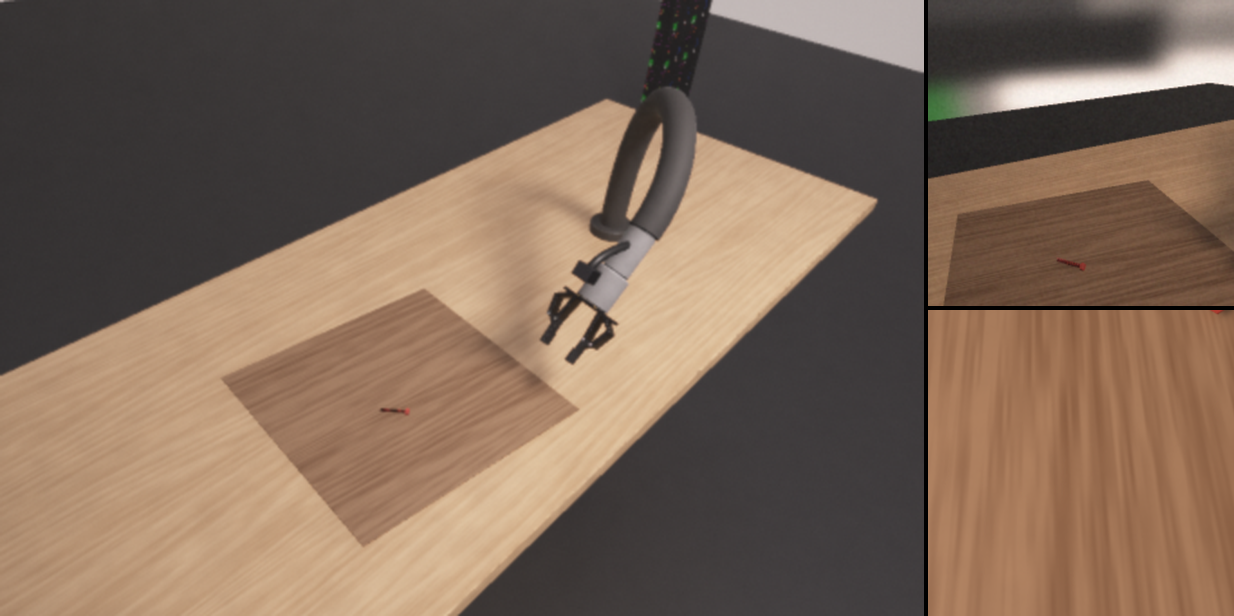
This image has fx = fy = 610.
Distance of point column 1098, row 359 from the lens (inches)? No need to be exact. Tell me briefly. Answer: Approximately 11 in.
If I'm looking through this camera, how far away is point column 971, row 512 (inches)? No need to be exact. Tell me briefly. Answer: Looks like 9 in.
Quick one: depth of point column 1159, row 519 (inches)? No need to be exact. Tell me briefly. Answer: Around 9 in.
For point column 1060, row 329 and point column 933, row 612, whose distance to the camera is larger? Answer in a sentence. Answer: Point column 1060, row 329 sits farther back.
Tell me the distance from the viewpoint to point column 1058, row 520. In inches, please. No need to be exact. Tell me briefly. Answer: 9 in, roughly.
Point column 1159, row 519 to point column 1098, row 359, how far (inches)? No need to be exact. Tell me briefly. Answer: About 3 in, straight-line.
